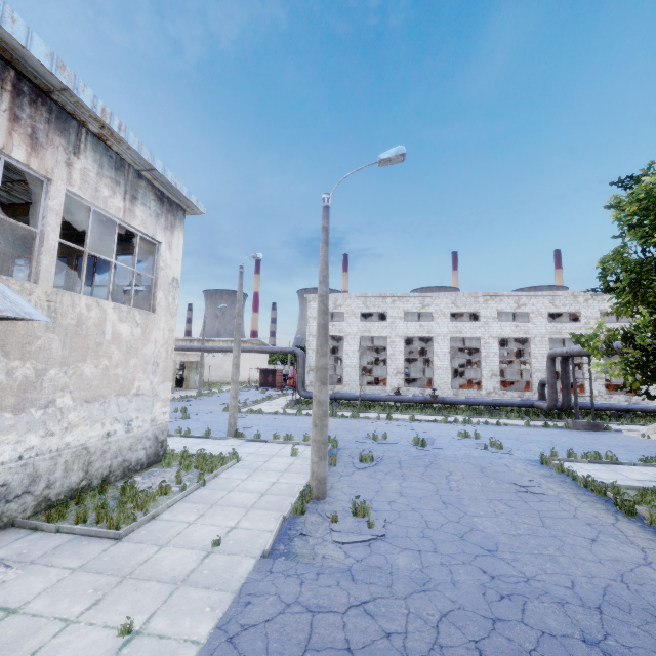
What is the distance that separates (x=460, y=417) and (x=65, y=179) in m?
26.0

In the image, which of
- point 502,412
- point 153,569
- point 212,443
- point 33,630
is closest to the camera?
point 33,630

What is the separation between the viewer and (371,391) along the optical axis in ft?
109

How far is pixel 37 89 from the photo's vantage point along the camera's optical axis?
25.1 ft

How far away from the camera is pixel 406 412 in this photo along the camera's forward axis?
26.9 meters

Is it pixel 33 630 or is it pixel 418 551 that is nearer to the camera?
pixel 33 630

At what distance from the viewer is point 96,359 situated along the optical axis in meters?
9.32

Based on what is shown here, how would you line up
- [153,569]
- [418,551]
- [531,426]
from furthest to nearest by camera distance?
[531,426] > [418,551] > [153,569]

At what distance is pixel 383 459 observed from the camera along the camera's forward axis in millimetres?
13188

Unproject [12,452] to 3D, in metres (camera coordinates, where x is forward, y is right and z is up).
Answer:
(7.20, -6.92, -2.73)

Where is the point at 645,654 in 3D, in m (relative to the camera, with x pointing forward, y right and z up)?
(4.32, 4.17, -4.30)

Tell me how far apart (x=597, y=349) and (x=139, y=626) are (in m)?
13.9

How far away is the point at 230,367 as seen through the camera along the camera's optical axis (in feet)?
191

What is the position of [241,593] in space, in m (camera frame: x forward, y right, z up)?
(5.26, -1.39, -4.26)

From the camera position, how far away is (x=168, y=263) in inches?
490

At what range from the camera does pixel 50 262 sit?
26.2 feet

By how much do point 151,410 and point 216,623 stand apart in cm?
843

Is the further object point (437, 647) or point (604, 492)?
point (604, 492)

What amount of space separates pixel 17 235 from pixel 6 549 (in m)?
13.6

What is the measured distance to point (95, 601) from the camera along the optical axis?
198 inches

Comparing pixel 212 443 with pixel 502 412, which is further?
pixel 502 412

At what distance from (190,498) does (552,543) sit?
8.78 m

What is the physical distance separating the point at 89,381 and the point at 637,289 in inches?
625
